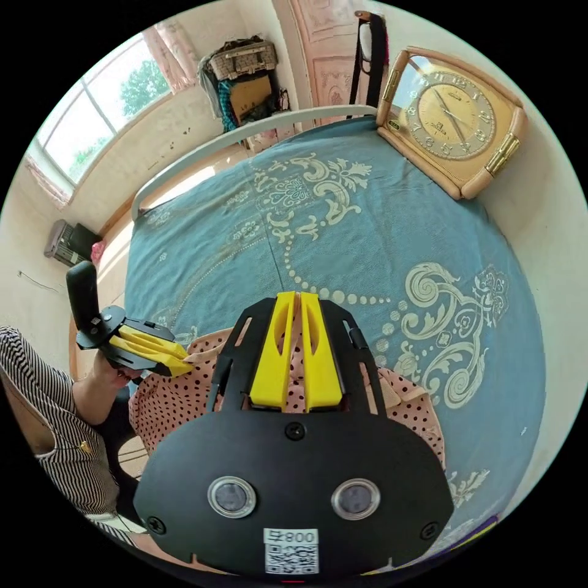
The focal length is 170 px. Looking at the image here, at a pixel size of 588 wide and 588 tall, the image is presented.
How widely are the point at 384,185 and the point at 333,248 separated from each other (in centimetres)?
16.8

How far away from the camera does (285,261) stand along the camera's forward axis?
0.757 feet

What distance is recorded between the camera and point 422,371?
16.0cm

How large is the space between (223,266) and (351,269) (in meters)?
0.186

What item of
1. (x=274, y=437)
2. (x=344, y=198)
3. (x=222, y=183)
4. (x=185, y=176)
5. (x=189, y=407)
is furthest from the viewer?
(x=185, y=176)

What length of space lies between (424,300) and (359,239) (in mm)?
119

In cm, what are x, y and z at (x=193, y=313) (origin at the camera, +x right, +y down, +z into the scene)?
(-15.8, 2.4, 23.3)

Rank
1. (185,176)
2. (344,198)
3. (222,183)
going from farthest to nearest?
(185,176) → (222,183) → (344,198)

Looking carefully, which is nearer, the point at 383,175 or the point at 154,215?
the point at 383,175

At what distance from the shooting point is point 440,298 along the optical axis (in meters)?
0.178

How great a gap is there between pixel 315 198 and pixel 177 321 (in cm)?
30.1

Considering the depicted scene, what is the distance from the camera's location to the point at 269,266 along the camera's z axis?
233mm

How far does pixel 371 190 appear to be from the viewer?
0.793ft

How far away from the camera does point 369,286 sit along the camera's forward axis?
0.202 m

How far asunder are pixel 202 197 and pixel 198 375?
35.8cm

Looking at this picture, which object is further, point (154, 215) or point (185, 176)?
point (185, 176)

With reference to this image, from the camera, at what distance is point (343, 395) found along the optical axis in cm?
6.0

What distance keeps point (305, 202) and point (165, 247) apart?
0.294 meters

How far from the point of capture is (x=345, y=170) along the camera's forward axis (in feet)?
0.867

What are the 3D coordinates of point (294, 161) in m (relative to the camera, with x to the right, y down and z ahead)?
(-0.003, -0.286, 0.291)

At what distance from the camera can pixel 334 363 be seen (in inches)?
2.84

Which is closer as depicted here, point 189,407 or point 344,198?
point 189,407

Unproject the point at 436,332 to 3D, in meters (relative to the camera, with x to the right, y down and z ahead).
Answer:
(0.175, 0.042, 0.169)
